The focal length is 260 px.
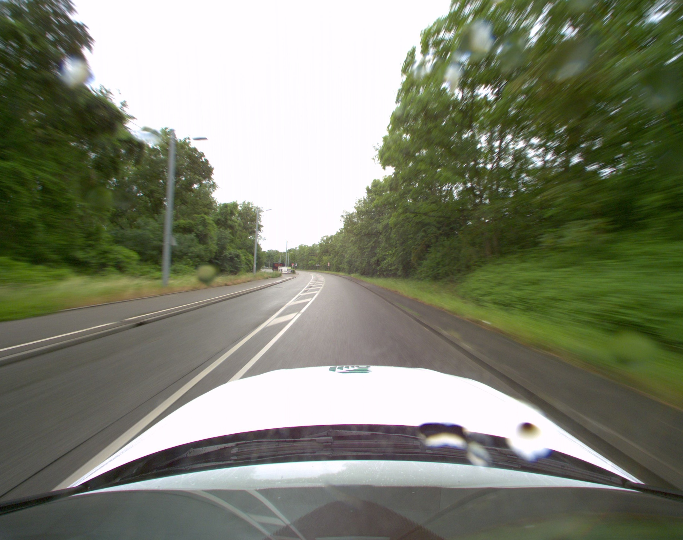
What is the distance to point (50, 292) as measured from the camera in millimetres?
8863

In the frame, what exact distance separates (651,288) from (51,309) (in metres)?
14.6

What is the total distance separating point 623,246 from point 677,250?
1.12m

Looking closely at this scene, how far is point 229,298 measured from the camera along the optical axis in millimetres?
13672

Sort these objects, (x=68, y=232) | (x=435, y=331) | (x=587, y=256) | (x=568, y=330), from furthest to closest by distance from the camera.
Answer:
(x=68, y=232) → (x=587, y=256) → (x=435, y=331) → (x=568, y=330)

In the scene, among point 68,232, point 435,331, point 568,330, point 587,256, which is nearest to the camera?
point 568,330

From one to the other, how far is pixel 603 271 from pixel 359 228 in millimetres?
31927

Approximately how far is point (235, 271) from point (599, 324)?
100ft

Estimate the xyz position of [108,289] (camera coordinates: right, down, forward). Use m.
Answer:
(-9.44, 0.81, 10.14)

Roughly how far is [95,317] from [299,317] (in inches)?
226

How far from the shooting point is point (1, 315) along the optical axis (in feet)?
21.0

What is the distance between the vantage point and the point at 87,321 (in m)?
6.78

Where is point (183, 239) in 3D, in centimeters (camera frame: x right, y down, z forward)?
(-1515, -265, 2383)

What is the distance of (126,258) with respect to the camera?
59.1 ft

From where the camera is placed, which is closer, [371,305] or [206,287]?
[371,305]

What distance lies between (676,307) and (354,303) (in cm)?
897

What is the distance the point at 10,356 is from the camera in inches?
169

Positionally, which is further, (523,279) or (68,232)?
(68,232)

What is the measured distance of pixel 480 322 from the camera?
666 cm

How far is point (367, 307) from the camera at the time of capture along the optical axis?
10.5 meters

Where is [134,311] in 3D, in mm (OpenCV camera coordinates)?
(-7048, 1398, 8510)

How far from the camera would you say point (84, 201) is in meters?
15.8

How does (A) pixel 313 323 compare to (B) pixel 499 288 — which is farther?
(B) pixel 499 288
